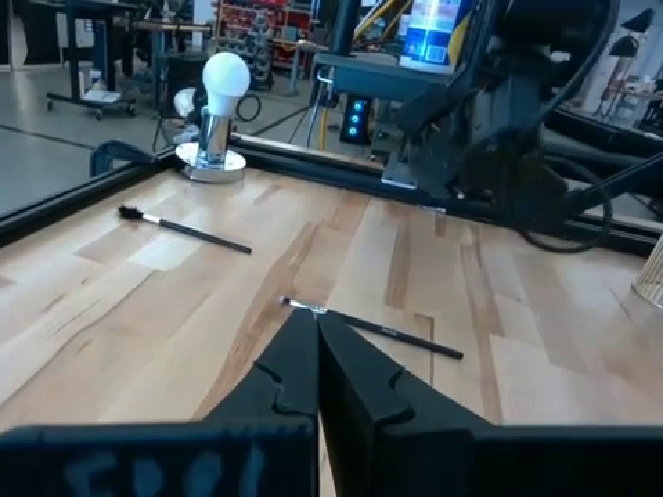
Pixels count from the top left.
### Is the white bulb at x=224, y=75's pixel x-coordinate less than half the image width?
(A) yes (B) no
A

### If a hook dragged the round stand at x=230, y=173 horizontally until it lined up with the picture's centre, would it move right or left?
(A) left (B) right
B

